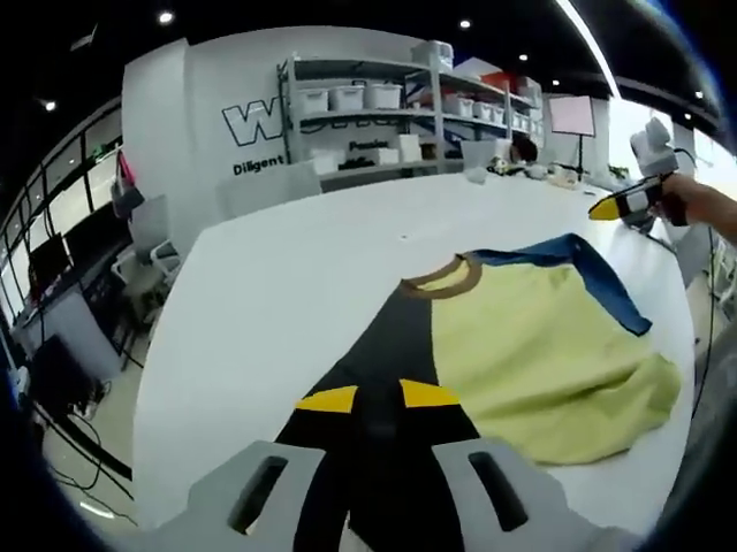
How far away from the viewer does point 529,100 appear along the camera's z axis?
9.124ft

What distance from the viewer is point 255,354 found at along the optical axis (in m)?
0.23

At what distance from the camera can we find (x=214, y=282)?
38.5 centimetres

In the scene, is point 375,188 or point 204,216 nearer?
point 375,188

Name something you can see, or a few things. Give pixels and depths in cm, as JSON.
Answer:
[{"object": "white table", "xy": [276, 276], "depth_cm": 37.7}]

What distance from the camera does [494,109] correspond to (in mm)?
2455

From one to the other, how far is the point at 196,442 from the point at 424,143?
119.17 inches

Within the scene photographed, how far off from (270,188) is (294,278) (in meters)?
0.73

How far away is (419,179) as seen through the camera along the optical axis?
1.05 meters

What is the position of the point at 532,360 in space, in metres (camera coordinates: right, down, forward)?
(0.151, 0.080, 0.188)

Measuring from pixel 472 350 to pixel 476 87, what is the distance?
354.2cm

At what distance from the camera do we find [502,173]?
1186mm

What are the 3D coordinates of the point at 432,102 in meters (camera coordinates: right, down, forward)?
(0.657, -1.966, 2.202)

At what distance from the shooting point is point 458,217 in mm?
544

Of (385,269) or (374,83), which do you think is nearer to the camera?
(385,269)

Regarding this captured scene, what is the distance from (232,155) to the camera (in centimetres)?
184.6

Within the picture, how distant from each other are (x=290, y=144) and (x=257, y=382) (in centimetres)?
243.7

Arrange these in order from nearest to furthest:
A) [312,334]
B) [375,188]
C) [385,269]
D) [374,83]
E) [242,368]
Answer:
[242,368] < [312,334] < [385,269] < [375,188] < [374,83]
